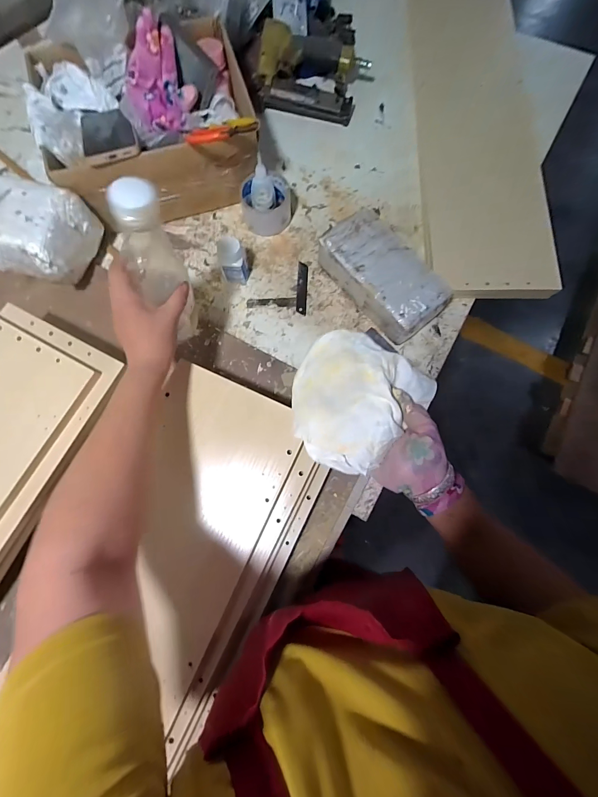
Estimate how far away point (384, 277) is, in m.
0.484
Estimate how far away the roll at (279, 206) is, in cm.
55.9
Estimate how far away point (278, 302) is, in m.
0.552
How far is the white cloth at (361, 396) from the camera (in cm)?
35.8
